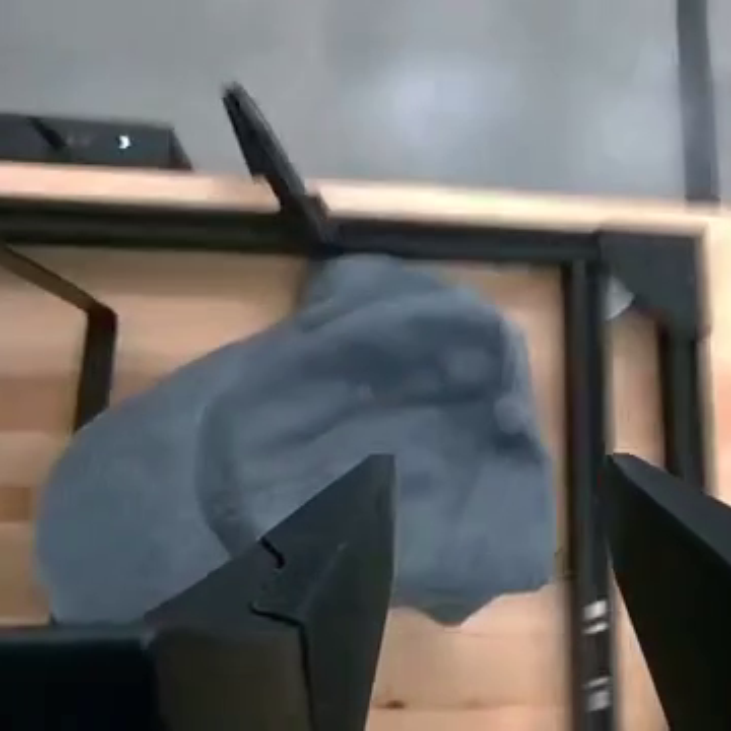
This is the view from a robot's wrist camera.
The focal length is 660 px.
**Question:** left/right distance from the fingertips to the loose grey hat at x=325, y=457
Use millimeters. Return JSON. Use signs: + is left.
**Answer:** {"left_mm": 65}

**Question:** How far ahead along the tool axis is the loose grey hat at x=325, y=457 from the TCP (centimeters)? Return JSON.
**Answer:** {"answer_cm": 16.8}

